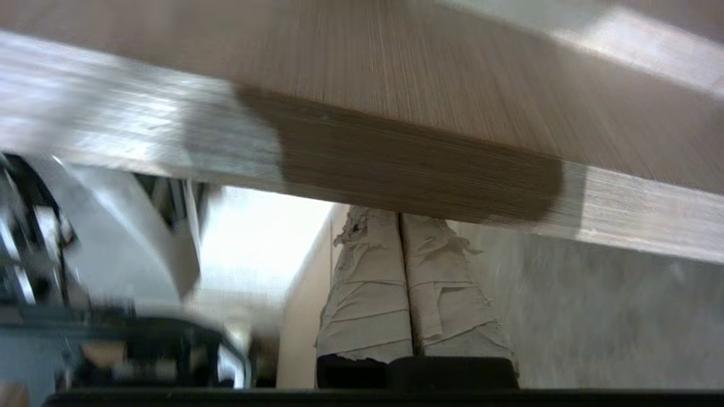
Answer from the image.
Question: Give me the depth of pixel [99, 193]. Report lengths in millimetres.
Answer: About 430 millimetres.

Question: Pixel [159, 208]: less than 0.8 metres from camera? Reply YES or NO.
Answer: YES.

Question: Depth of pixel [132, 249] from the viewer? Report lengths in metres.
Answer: About 0.510 metres.

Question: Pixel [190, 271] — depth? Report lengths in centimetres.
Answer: About 62.0 centimetres.

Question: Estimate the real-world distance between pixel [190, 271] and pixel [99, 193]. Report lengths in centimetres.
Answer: About 23.0 centimetres.

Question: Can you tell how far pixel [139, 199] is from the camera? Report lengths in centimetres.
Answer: About 46.2 centimetres.

